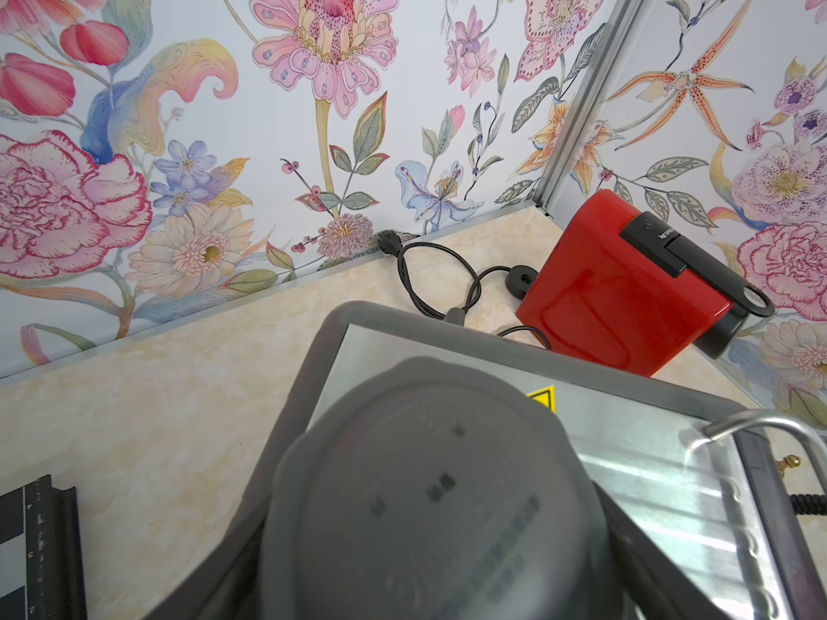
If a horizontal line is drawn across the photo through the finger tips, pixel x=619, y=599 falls below it.
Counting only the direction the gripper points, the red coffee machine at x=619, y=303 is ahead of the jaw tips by 304 mm.
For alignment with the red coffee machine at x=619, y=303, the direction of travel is right.
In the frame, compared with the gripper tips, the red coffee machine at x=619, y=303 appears higher.
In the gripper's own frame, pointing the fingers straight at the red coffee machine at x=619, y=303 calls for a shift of 211 mm to the right and 95 mm down.
